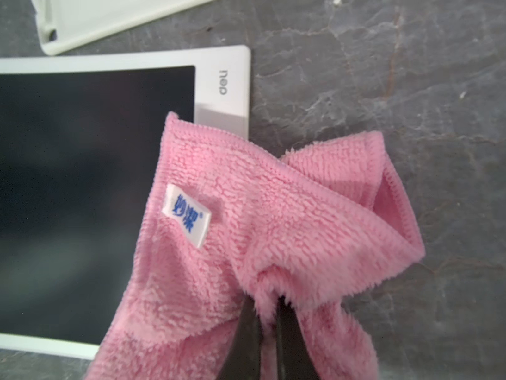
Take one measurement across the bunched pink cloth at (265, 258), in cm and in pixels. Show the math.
Physical size ≈ 11.2 cm
Opposite edges: (136, 246), (401, 271)
Size in pixels = √((401 − 136)² + (271 − 246)²) = 266 px
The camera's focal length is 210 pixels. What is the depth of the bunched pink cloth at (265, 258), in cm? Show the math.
Distance from the camera = focal length × physical size / size in pixels = 210 × 11.2 / 266 = 8.8 cm
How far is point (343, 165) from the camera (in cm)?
9.1
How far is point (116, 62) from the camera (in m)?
0.116
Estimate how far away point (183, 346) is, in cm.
8.4
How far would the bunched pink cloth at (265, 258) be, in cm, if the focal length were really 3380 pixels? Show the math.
Distance from the camera = focal length × physical size / size in pixels = 3380 × 11.2 / 266 = 142.3 cm
